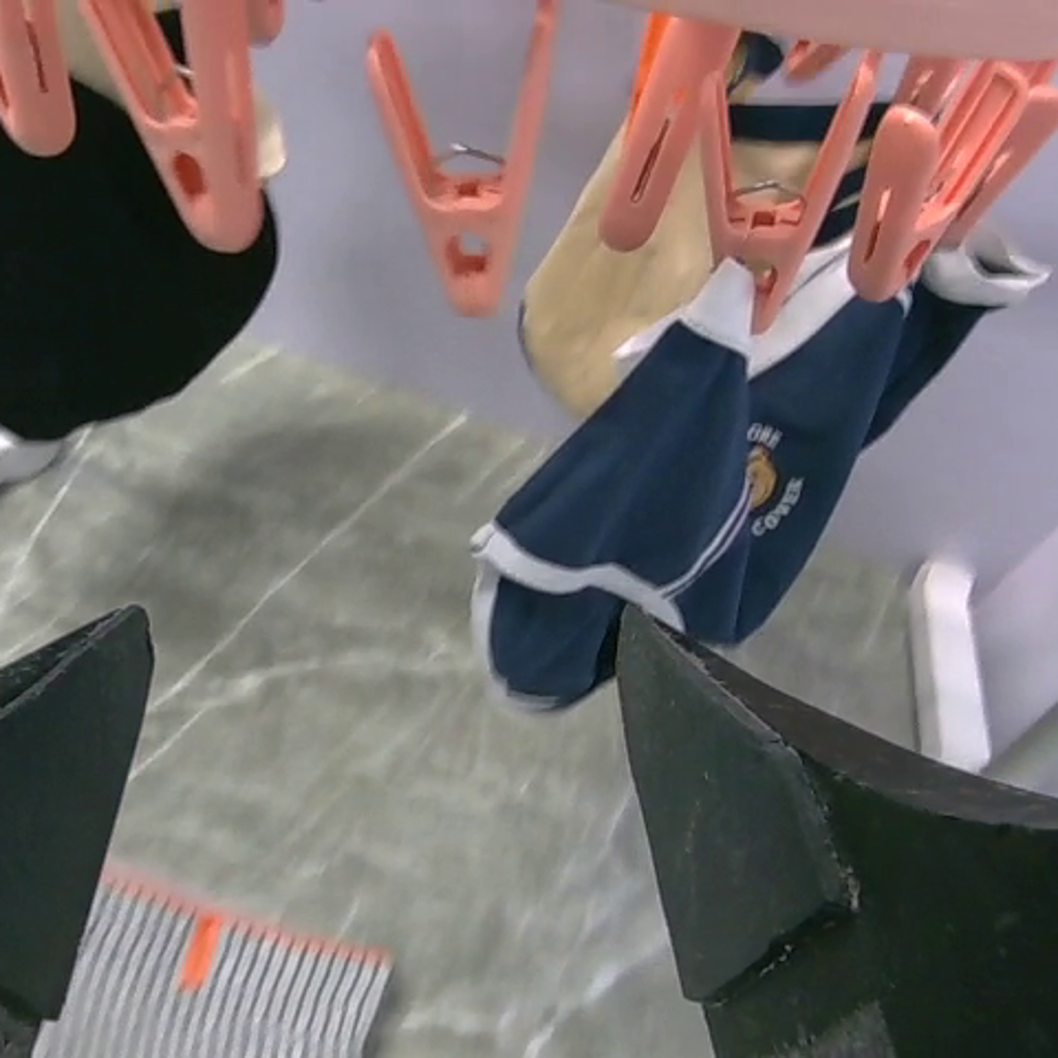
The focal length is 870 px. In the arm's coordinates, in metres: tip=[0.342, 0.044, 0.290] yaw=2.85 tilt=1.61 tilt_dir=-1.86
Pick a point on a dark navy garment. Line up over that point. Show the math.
Dark navy garment: at (684, 505)
Going straight down, the gripper lands at: (301, 1023)
Offset right in the picture ≈ 0.085 m
Offset up in the picture ≈ 0.076 m
Picture right, in the arm's axes = (cos(yaw), sin(yaw)) = (cos(2.85), sin(2.85)) = (-0.958, 0.287)
Picture up, in the arm's axes = (-sin(yaw), cos(yaw)) = (-0.287, -0.958)
Move = offset right × picture right + offset up × picture up = 0.085 × (-0.958, 0.287) + 0.076 × (-0.287, -0.958) = (-0.103, -0.048) m
Target = tip + move = (0.342, 0.044) + (-0.103, -0.048) = (0.239, -0.004) m
Length of the move = √((-0.103)² + (-0.048)²) = 0.114 m
Lined up before moving (within 0.02 m)? 0.114 ≥ 0.02, so no
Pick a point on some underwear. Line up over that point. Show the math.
Underwear: at (56, 292)
Going straight down, the gripper lands at: (301, 1023)
Offset right in the picture ≈ -0.137 m
Offset up in the picture ≈ 0.241 m
Picture right, in the arm's axes = (cos(yaw), sin(yaw)) = (cos(2.85), sin(2.85)) = (-0.958, 0.287)
Picture up, in the arm's axes = (-sin(yaw), cos(yaw)) = (-0.287, -0.958)
Move = offset right × picture right + offset up × picture up = -0.137 × (-0.958, 0.287) + 0.241 × (-0.287, -0.958) = (0.062, -0.270) m
Target = tip + move = (0.342, 0.044) + (0.062, -0.270) = (0.404, -0.226) m
Length of the move = √(0.062² + (-0.270)²) = 0.277 m
Lined up before moving (within 0.02 m)? 0.277 ≥ 0.02, so no
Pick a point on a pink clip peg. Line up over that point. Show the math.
Pink clip peg: at (12, 34)
Going straight down, the gripper lands at: (301, 1023)
Offset right in the picture ≈ -0.091 m
Offset up in the picture ≈ 0.122 m
Picture right, in the arm's axes = (cos(yaw), sin(yaw)) = (cos(2.85), sin(2.85)) = (-0.958, 0.287)
Picture up, in the arm's axes = (-sin(yaw), cos(yaw)) = (-0.287, -0.958)
Move = offset right × picture right + offset up × picture up = -0.091 × (-0.958, 0.287) + 0.122 × (-0.287, -0.958) = (0.052, -0.143) m
Target = tip + move = (0.342, 0.044) + (0.052, -0.143) = (0.394, -0.099) m
Length of the move = √(0.052² + (-0.143)²) = 0.152 m
Lined up before moving (within 0.02 m)? 0.152 ≥ 0.02, so no
